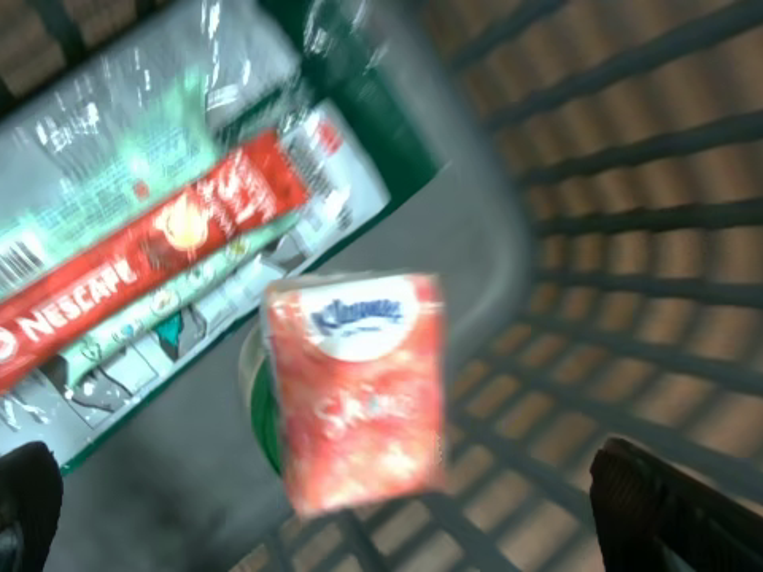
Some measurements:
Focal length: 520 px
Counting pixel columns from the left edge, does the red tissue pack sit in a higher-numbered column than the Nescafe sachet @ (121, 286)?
yes
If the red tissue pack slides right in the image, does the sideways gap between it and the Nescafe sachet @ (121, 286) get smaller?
no
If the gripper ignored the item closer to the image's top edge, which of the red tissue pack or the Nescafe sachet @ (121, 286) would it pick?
the red tissue pack
